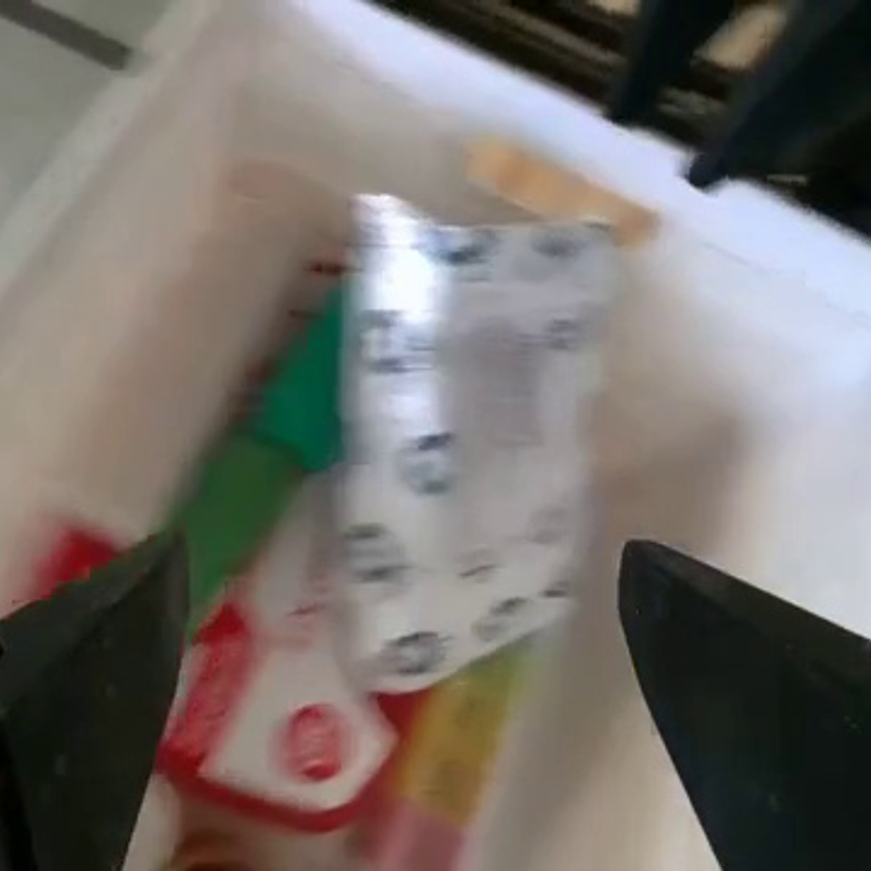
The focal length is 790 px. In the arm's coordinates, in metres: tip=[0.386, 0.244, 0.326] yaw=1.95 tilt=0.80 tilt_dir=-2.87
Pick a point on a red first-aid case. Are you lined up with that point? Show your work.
Red first-aid case: pixel (272, 729)
Going straight down, the gripper lands at: (312, 732)
Error right in the picture ≈ -0.016 m
Error up in the picture ≈ 0.001 m
Picture right, in the arm's axes = (cos(yaw), sin(yaw)) = (cos(1.95), sin(1.95)) = (-0.370, 0.929)
Picture up, in the arm's axes = (-sin(yaw), cos(yaw)) = (-0.929, -0.370)
Move = error right × picture right + error up × picture up = -0.016 × (-0.370, 0.929) + 0.001 × (-0.929, -0.370) = (0.005, -0.015) m
Goal = tip + move = (0.386, 0.244) + (0.005, -0.015) = (0.391, 0.229) m
Distance to move = √(0.005² + (-0.015)²) = 0.016 m
Lined up (within 0.02 m)? 0.016 < 0.02, so yes
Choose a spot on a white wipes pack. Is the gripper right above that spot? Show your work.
White wipes pack: pixel (475, 436)
Going straight down, the gripper lands at: (312, 732)
Error right in the picture ≈ 0.054 m
Error up in the picture ≈ 0.099 m
Picture right, in the arm's axes = (cos(yaw), sin(yaw)) = (cos(1.95), sin(1.95)) = (-0.370, 0.929)
Picture up, in the arm's axes = (-sin(yaw), cos(yaw)) = (-0.929, -0.370)
Move = error right × picture right + error up × picture up = 0.054 × (-0.370, 0.929) + 0.099 × (-0.929, -0.370) = (-0.112, 0.014) m
Goal = tip + move = (0.386, 0.244) + (-0.112, 0.014) = (0.274, 0.258) m
Distance to move = √((-0.112)² + 0.014²) = 0.113 m
Lined up (within 0.02 m)? 0.113 ≥ 0.02, so no
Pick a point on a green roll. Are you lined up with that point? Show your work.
Green roll: pixel (257, 460)
Going straight down, the gripper lands at: (312, 732)
Error right in the picture ≈ -0.027 m
Error up in the picture ≈ 0.103 m
Picture right, in the arm's axes = (cos(yaw), sin(yaw)) = (cos(1.95), sin(1.95)) = (-0.370, 0.929)
Picture up, in the arm's axes = (-sin(yaw), cos(yaw)) = (-0.929, -0.370)
Move = error right × picture right + error up × picture up = -0.027 × (-0.370, 0.929) + 0.103 × (-0.929, -0.370) = (-0.086, -0.063) m
Goal = tip + move = (0.386, 0.244) + (-0.086, -0.063) = (0.300, 0.181) m
Distance to move = √((-0.086)² + (-0.063)²) = 0.107 m
Lined up (within 0.02 m)? 0.107 ≥ 0.02, so no
